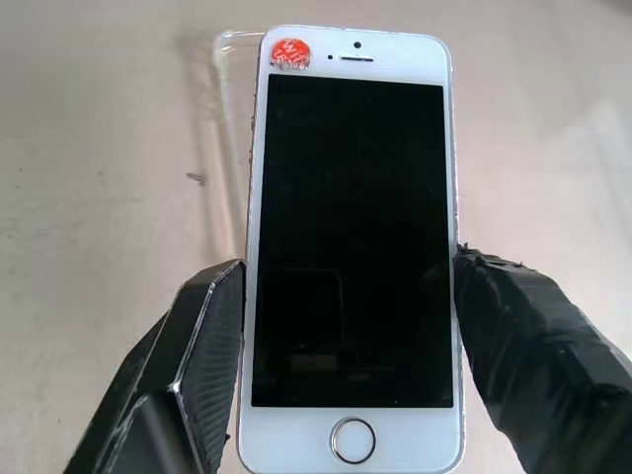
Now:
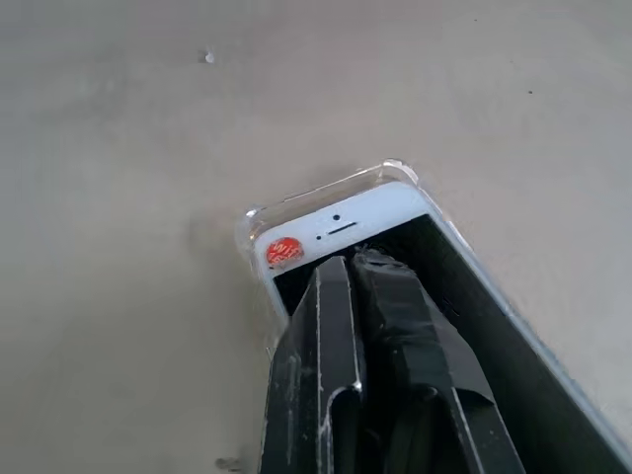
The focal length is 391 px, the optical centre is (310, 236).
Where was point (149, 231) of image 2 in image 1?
[162, 36]
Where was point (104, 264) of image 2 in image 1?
[128, 49]
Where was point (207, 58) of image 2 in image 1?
out of view
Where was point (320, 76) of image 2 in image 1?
out of view
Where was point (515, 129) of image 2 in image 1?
[423, 30]
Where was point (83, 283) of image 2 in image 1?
[112, 59]
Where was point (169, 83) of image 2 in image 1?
out of view
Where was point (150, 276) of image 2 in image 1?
[162, 65]
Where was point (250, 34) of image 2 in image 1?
out of view
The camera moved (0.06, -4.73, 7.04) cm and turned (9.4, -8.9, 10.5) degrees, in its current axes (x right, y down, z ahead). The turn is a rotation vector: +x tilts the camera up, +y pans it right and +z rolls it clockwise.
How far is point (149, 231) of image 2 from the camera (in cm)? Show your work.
Match in image 1: (162, 36)
Lens distortion: small
Without the rotation = (162, 36) rotated by (-9.4, 8.9, -10.5) degrees = (210, 140)
Disparity in y = 140 - 231 = -91 px
Pixels from centre = 140 - 236 = -96 px
Depth = (focal length * move down - pixels from centre * move ahead) / disparity = (391 * (-4.73) - (-96) * 7.04) / (-91) = (-1849.43 - (-675.84)) / (-91) = -1173.59 / (-91) = 12.9 cm
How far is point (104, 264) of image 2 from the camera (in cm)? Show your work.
Match in image 1: (128, 49)
Lens distortion: small
Without the rotation = (128, 49) rotated by (-9.4, 8.9, -10.5) degrees = (183, 157)
Disparity in y = 157 - 264 = -107 px
Pixels from centre = 157 - 236 = -79 px
Depth = (focal length * move down - pixels from centre * move ahead) / disparity = (391 * (-4.73) - (-79) * 7.04) / (-107) = (-1849.43 - (-556.16)) / (-107) = -1293.27 / (-107) = 12.1 cm
